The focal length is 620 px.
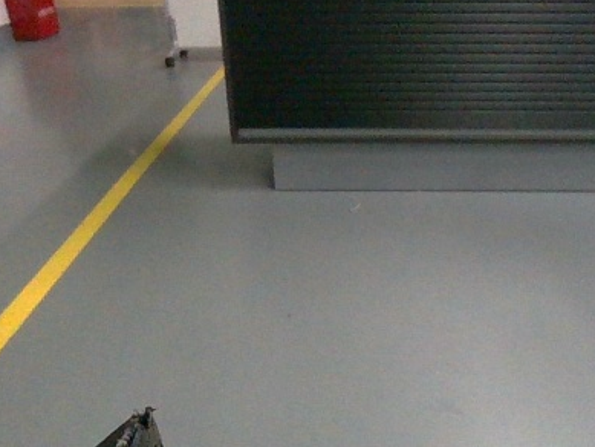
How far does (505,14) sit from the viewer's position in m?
1.484

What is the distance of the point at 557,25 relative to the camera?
1480mm

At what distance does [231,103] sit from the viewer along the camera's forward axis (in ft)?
5.550

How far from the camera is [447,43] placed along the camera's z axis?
1523 millimetres

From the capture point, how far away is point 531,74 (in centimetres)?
152.8
